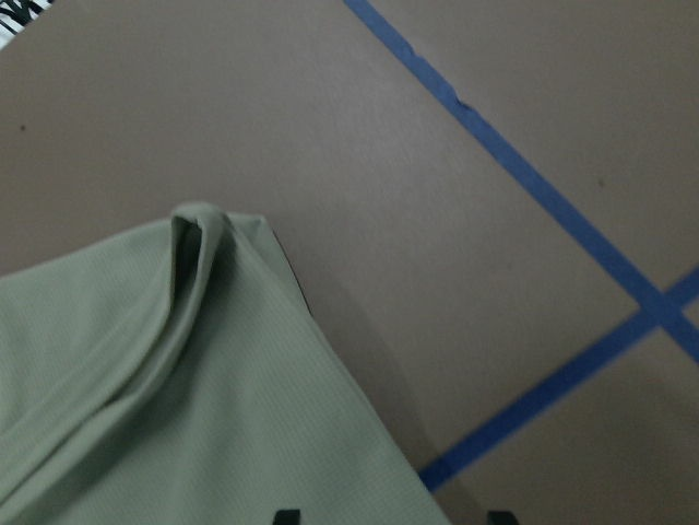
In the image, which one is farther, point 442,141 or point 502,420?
point 442,141

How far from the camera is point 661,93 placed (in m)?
0.231

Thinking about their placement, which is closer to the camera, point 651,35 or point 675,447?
point 675,447

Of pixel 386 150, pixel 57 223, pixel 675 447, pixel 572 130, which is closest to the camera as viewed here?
pixel 675 447

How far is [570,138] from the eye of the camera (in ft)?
0.776

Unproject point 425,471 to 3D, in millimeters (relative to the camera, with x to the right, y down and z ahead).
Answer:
(32, 90, 216)

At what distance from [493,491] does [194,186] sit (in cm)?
21.6

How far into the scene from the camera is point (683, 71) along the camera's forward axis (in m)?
0.231

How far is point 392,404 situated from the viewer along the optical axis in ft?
0.744

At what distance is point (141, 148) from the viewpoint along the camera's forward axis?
30.4 centimetres

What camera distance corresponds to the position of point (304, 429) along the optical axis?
0.229 meters

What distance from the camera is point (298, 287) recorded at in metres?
0.254

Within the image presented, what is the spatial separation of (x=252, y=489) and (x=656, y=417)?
17.3cm

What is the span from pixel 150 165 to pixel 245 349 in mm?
130

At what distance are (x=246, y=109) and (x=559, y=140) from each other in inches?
6.70

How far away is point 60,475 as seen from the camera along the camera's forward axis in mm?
260

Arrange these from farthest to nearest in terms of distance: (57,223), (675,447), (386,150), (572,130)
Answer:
(57,223) → (386,150) → (572,130) → (675,447)

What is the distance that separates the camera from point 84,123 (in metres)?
0.323

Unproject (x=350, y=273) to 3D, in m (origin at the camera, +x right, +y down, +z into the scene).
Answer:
(0.000, 0.006, 0.248)

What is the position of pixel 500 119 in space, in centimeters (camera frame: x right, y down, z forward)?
(7.4, -6.9, 24.8)

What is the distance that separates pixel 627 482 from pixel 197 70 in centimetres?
30.7

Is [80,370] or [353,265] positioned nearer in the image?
[353,265]
